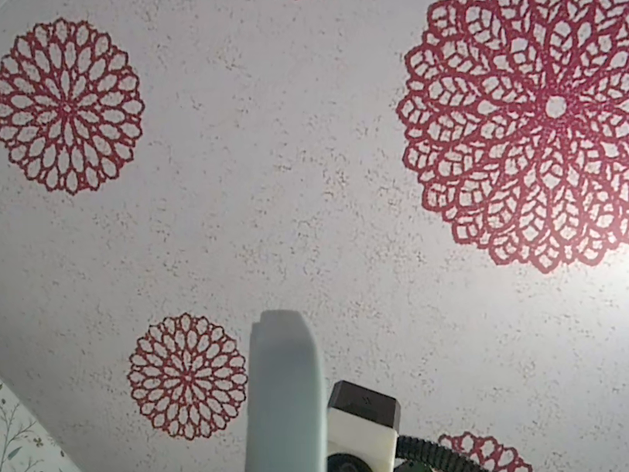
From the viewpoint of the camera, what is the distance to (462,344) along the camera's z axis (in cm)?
70.2

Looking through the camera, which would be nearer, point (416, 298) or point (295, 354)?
point (295, 354)

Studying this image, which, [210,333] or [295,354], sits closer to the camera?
[295,354]

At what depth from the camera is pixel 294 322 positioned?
8.0 cm

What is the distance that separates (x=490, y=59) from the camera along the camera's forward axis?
67.3 centimetres

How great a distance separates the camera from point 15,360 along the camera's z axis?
0.706 m

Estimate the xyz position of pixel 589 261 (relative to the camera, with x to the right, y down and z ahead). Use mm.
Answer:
(348, 34, 692)

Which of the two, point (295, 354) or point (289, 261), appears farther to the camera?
point (289, 261)

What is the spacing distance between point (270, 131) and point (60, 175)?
288mm

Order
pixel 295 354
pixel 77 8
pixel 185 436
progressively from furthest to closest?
pixel 185 436 → pixel 77 8 → pixel 295 354

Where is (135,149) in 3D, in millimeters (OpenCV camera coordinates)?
(-241, -105, 684)

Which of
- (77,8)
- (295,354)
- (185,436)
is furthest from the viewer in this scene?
(185,436)

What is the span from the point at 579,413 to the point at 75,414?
0.699 metres

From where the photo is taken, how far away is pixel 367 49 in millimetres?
673

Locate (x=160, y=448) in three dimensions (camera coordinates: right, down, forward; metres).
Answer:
(-0.224, 0.288, 0.716)

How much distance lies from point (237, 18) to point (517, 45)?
13.64 inches

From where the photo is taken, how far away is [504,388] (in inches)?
27.81

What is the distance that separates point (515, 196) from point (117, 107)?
0.524 m

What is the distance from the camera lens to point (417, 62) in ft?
2.211

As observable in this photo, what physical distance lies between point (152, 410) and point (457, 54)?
0.599m

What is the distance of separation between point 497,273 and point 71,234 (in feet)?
1.877

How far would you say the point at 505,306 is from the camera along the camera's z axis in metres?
0.698

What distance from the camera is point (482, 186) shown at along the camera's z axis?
686mm
